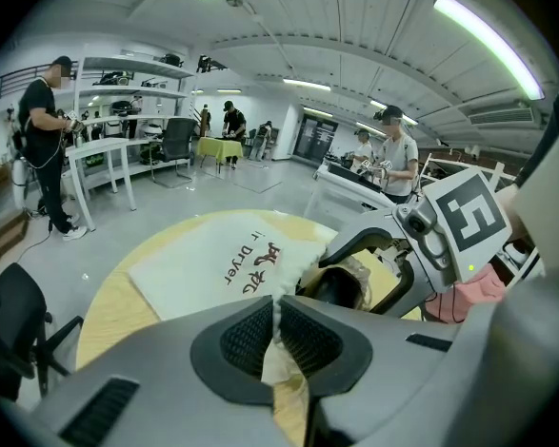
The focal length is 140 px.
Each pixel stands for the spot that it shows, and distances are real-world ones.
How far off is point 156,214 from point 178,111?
8.241 ft

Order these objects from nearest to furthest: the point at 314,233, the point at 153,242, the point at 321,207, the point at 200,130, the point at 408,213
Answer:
the point at 408,213, the point at 153,242, the point at 314,233, the point at 321,207, the point at 200,130

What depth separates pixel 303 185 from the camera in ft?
11.885

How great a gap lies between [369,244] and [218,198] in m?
2.109

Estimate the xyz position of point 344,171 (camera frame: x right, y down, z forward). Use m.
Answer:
(0.516, -0.414, 1.068)

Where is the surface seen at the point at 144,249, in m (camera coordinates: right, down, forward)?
(-0.230, 0.044, 0.187)

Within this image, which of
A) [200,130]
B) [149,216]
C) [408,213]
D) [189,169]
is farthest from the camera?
[200,130]

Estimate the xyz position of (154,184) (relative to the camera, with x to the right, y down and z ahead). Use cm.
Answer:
(-195.7, -63.9, 179.7)

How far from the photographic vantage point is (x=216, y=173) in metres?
2.824

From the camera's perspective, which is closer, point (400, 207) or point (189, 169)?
point (400, 207)

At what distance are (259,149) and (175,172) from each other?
3338 millimetres

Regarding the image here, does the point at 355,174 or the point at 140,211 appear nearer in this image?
the point at 355,174

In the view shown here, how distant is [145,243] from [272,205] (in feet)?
6.862

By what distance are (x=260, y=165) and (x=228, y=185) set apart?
2174 mm

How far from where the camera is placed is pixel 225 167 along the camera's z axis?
3.272m

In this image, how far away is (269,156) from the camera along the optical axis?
18.361 feet

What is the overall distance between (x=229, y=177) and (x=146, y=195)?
1.600m

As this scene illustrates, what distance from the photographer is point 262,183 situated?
298.9 centimetres

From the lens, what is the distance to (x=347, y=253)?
17.4cm

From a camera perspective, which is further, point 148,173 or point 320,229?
point 148,173

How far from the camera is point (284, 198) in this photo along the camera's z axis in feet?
8.604

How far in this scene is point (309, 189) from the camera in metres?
3.509

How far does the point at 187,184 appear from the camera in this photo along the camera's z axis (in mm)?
2062
